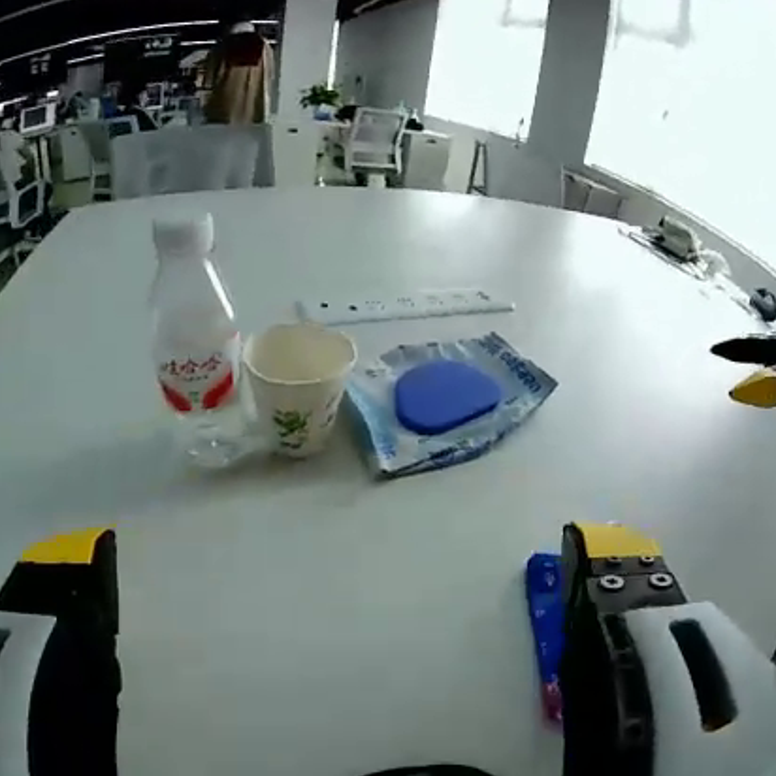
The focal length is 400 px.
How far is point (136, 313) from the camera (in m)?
0.423
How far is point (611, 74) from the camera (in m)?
1.705
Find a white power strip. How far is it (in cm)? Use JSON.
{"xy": [430, 304], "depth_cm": 49.9}
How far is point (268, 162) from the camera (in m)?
0.961
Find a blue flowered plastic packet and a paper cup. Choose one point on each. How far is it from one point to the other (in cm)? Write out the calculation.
Blue flowered plastic packet: pixel (400, 451), depth ≈ 29.4 cm
Paper cup: pixel (296, 362), depth ≈ 28.4 cm
Gap in the image plane ≈ 10.2 cm
Depth gap = 29.4 - 28.4 = 1.0 cm
Total distance = √(gap in the image plane² + depth gap²) = √(10.2² + 1.0²) = 10.2 cm
